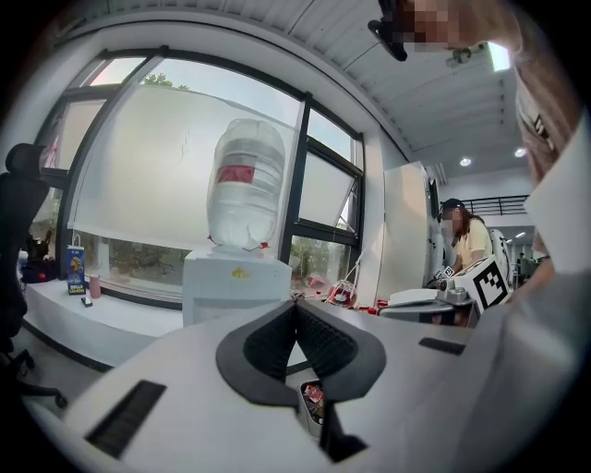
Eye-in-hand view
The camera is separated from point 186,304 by 271 millimetres.
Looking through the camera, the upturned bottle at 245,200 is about 383 millimetres away.
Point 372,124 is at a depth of 1413 millimetres.
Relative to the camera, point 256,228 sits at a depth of 410 millimetres.
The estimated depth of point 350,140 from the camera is 1673 millimetres.
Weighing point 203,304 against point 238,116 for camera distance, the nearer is point 203,304.
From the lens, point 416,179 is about 1021 millimetres away.
